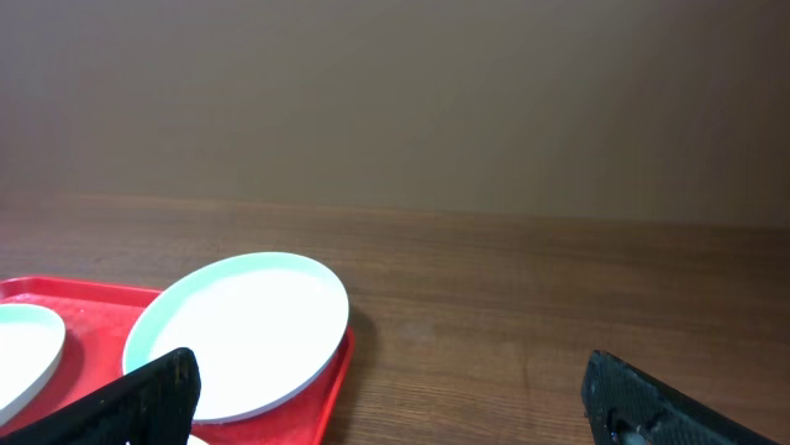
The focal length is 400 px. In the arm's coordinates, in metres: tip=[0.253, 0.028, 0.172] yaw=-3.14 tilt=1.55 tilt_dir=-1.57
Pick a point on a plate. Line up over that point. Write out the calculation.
Plate: at (253, 310)
Where the gripper would land: below the picture
Gap right in the picture ≈ -0.135 m
Gap up in the picture ≈ 0.240 m
Picture right, in the arm's axes = (cos(yaw), sin(yaw)) = (cos(-3.14), sin(-3.14)) = (-1.000, -0.002)
Picture up, in the arm's axes = (-sin(yaw), cos(yaw)) = (0.002, -1.000)
Move = gap right × picture right + gap up × picture up = -0.135 × (-1.000, -0.002) + 0.240 × (0.002, -1.000) = (0.135, -0.240) m
Goal = tip + move = (0.253, 0.028) + (0.135, -0.240) = (0.388, -0.212) m
Length of the move = √(0.135² + (-0.240)²) = 0.275 m
Lined up already (within 0.02 m)? 0.275 ≥ 0.02, so no
